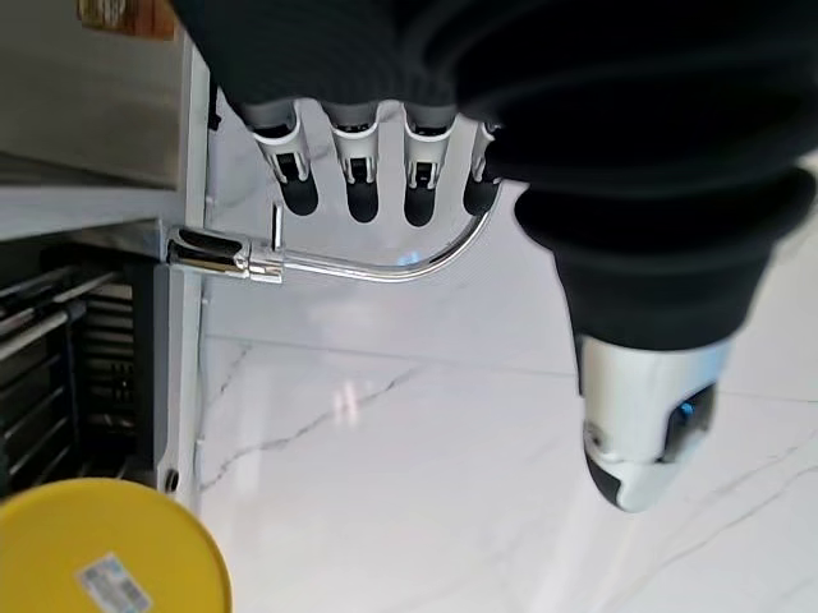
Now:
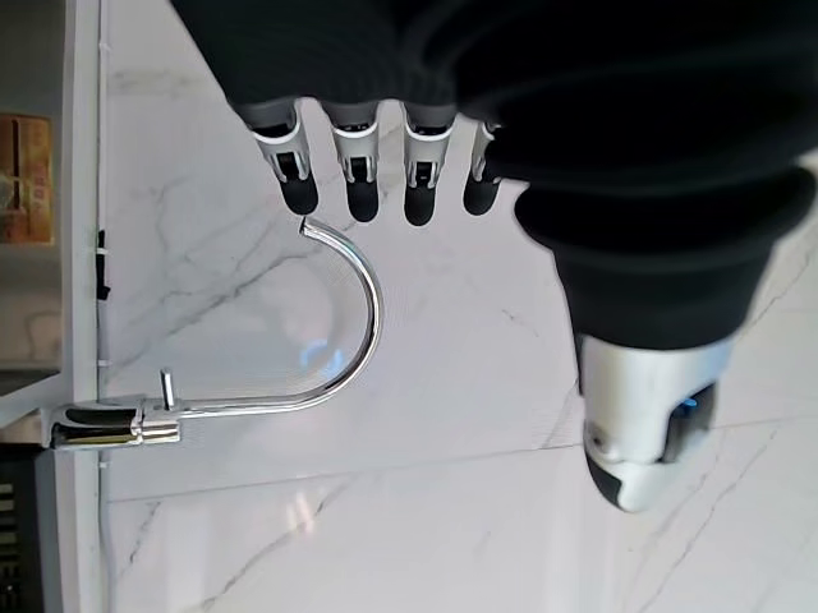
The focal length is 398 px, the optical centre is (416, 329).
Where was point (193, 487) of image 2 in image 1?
[281, 338]
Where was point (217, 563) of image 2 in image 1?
[295, 411]
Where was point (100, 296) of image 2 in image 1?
[211, 126]
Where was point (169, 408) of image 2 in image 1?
[275, 248]
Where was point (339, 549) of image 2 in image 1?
[401, 425]
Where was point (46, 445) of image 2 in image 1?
[163, 258]
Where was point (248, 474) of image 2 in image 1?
[330, 338]
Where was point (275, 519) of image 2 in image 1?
[349, 384]
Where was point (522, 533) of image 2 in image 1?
[577, 454]
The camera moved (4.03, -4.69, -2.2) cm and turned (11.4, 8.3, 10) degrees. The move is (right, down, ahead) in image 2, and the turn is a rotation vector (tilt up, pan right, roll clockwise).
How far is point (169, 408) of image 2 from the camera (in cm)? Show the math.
Match in image 1: (275, 248)
Lens distortion: small
Corrected for the turn = (275, 248) rotated by (-11.4, -8.3, -10) degrees = (203, 357)
Parallax in y = 357 - 408 = -51 px
Pixels from centre = 357 - 329 = 28 px
Depth = (focal length × move down - pixels from centre × move ahead) / parallax = (398 × (-4.69) - 28 × (-2.2)) / (-51) = (-1866.62 - (-61.6)) / (-51) = -1805.02 / (-51) = 35.4 cm
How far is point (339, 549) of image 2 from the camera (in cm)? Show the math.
Match in image 1: (401, 425)
Lens distortion: small
Corrected for the turn = (401, 425) rotated by (-11.4, -8.3, -10) degrees = (365, 523)
Parallax in x = 365 - 339 = 26 px
Pixels from centre = 365 - 416 = -51 px
Depth = (focal length × move right - pixels from centre × move ahead) / parallax = (398 × 4.03 - (-51) × (-2.2)) / 26 = (1603.94 - 112.2) / 26 = 1491.74 / 26 = 57.4 cm
